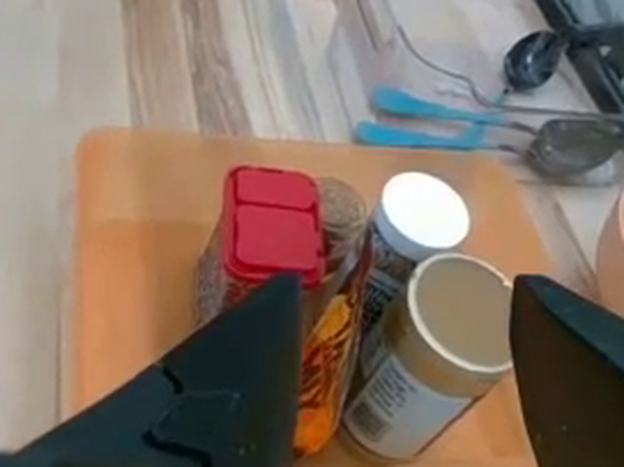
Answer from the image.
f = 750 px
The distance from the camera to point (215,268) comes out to 376mm.
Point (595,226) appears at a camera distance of 556mm.
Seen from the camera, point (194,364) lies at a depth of 77mm.
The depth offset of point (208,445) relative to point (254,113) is -457mm.
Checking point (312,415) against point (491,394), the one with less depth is point (312,415).
